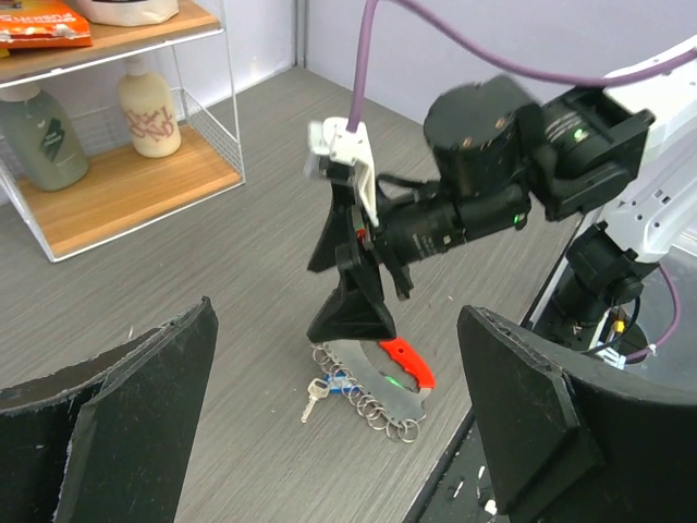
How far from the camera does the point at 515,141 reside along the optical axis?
275 mm

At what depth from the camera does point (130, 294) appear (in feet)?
1.80

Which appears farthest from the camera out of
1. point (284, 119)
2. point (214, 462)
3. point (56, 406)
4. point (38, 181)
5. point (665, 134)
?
point (284, 119)

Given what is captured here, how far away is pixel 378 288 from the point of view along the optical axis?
31.9 centimetres

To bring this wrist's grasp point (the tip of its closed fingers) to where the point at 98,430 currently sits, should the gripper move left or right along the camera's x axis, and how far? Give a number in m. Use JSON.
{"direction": "left", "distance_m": 0.042}

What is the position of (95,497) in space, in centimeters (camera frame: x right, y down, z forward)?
(-4.6, 4.2, 7.6)

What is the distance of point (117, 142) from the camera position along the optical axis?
71.8 centimetres

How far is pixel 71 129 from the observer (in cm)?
61.6

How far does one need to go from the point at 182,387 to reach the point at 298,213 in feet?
1.88

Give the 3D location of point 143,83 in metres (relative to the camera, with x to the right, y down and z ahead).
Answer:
(-0.303, -0.265, 0.622)

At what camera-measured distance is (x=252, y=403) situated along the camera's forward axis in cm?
47.6

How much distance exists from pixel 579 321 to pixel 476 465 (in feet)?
0.84

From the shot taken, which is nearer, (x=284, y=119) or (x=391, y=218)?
(x=391, y=218)

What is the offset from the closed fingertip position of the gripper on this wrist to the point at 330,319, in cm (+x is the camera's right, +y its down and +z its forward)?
(-1.2, 2.8, 20.7)

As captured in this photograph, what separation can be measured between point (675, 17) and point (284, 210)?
0.61m

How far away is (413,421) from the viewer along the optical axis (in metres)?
0.48

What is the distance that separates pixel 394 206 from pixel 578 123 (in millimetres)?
144

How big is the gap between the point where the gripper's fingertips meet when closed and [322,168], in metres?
0.16

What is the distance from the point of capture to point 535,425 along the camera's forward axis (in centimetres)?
9.3

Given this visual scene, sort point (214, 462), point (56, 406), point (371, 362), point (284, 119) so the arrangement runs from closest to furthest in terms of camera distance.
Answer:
point (56, 406) → point (214, 462) → point (371, 362) → point (284, 119)

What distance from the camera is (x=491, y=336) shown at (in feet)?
0.39

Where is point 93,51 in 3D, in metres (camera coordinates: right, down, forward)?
(-0.275, -0.227, 0.453)

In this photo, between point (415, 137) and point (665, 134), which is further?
point (415, 137)

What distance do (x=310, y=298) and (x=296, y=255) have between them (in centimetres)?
7.7

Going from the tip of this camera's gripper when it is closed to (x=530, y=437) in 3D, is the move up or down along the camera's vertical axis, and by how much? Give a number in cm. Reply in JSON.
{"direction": "down", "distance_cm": 2.1}

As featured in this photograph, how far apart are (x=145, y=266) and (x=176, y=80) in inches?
15.45

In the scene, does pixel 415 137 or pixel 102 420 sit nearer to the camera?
pixel 102 420
